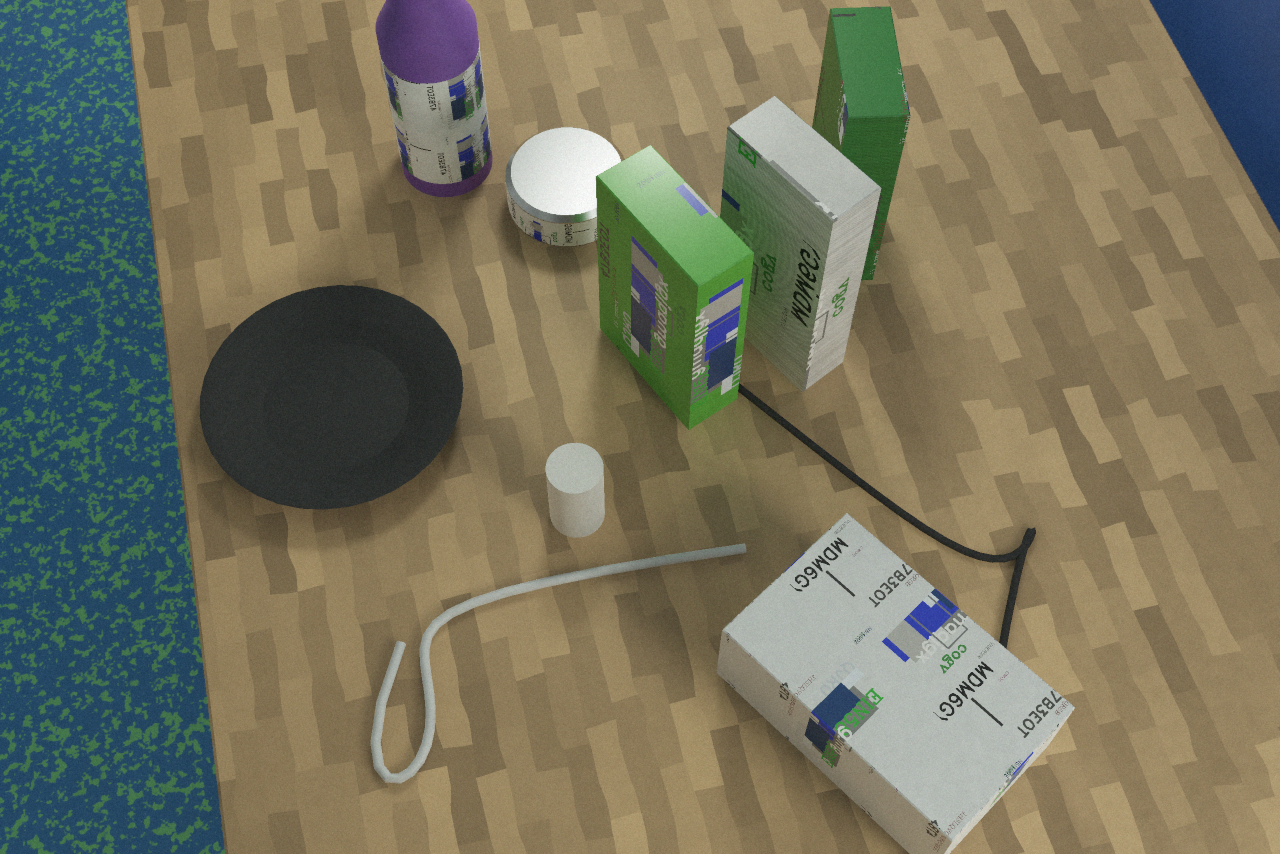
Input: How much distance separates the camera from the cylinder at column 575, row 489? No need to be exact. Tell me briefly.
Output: About 930 mm from the camera.
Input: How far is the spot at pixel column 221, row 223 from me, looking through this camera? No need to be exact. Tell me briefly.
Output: 1101 mm or so.
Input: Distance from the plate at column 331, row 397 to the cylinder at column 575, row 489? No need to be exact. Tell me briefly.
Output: Looks like 198 mm.
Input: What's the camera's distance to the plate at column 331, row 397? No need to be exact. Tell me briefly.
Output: It's about 1026 mm away.
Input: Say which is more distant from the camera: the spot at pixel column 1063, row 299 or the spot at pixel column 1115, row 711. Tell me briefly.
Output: The spot at pixel column 1063, row 299.
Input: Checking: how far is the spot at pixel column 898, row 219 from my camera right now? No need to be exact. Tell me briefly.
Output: It's about 1106 mm away.
